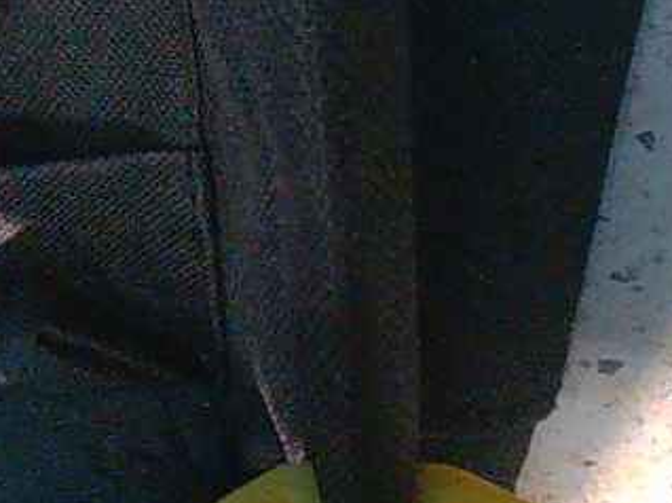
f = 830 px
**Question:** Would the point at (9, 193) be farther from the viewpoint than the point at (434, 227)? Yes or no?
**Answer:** yes

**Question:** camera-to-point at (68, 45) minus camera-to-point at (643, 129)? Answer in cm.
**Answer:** By about 2.5 cm.

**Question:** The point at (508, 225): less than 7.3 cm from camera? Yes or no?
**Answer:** no

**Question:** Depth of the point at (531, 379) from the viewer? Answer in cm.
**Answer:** About 11.9 cm.

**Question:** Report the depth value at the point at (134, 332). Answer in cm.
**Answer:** 14.6 cm, roughly.

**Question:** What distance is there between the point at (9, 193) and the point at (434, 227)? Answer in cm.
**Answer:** Approximately 7.4 cm.

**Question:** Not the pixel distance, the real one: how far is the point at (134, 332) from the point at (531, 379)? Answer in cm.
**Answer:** Roughly 6.9 cm.

